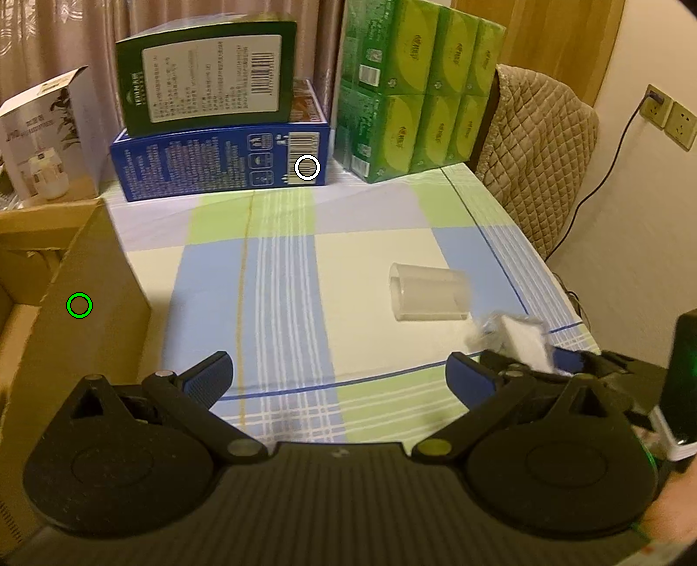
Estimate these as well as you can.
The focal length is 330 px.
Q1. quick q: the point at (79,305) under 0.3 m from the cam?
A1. Yes

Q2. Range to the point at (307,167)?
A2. 0.394 m

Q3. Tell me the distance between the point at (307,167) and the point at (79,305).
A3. 0.313 m

